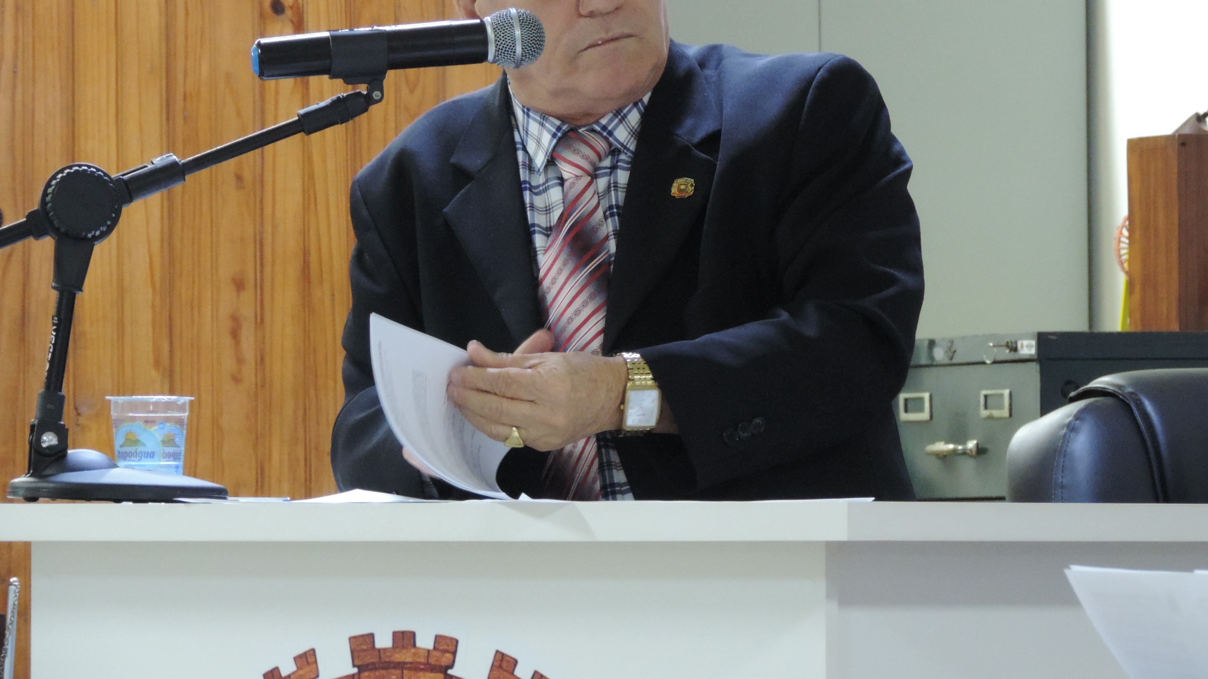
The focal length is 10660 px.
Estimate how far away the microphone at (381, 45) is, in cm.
900.0
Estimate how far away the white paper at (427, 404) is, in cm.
898.0
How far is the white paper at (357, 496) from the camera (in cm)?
897.0
